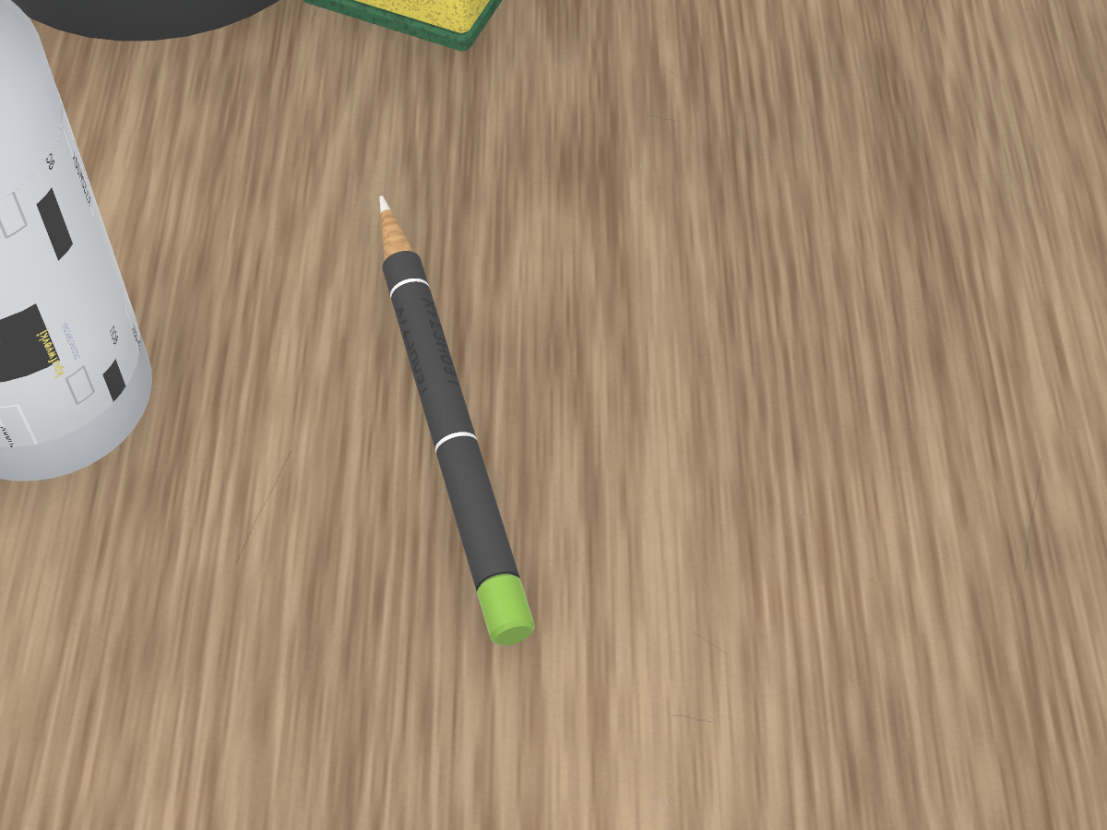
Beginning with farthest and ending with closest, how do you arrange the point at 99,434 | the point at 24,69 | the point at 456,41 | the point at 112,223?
the point at 456,41, the point at 112,223, the point at 99,434, the point at 24,69

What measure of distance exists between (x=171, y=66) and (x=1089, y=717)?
30.5 cm

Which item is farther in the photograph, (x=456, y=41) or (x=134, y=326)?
(x=456, y=41)

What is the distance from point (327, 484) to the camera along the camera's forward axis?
365 millimetres

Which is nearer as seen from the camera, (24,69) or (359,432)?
(24,69)

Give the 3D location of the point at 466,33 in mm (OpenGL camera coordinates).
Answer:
(-26, 112, -445)

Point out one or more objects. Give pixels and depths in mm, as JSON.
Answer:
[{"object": "pen", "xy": [455, 441], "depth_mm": 360}]

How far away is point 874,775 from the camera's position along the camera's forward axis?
1.069 ft

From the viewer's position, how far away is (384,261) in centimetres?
39.4

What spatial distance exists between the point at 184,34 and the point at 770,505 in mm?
227

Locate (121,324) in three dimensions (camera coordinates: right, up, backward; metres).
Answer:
(-0.100, 0.021, -0.351)

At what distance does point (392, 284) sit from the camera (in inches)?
15.31

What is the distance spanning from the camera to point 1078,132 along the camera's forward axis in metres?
0.435

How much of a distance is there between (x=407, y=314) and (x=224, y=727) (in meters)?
0.112

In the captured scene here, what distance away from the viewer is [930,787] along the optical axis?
0.325 m

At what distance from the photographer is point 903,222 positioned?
415 millimetres

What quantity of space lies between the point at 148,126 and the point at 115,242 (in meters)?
0.043

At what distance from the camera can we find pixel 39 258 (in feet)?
1.020
